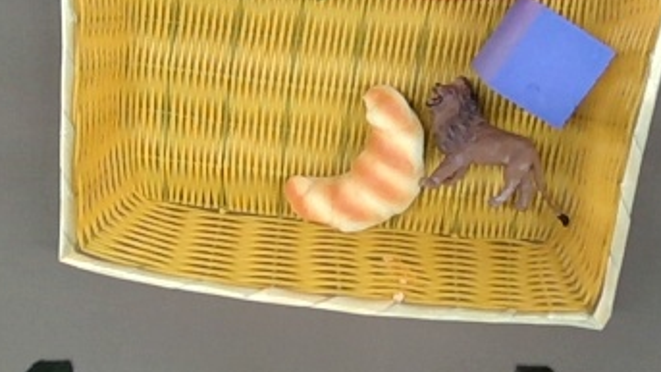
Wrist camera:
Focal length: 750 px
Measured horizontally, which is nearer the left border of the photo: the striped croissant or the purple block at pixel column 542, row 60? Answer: The striped croissant
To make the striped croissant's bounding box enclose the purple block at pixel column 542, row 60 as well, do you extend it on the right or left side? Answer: Right
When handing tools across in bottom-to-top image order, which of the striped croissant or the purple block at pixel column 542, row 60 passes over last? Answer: The purple block
